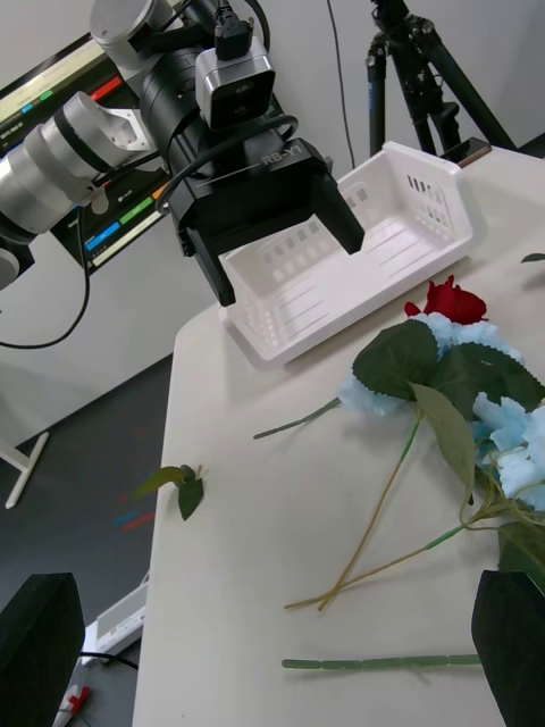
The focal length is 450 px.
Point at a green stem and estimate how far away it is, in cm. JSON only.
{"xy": [464, 660], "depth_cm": 30.0}
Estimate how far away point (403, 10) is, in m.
0.944
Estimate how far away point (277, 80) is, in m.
2.010
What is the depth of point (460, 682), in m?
0.296
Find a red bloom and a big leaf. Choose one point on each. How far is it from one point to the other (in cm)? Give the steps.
Red bloom: at (447, 299), depth: about 48.5 cm
Big leaf: at (391, 361), depth: about 45.0 cm
Offset across the image: about 10.0 cm
Depth offset = 48.5 - 45.0 = 3.5 cm
Total distance = sqrt(offset across the image^2 + depth offset^2) = sqrt(10.0^2 + 3.5^2) = 10.6 cm
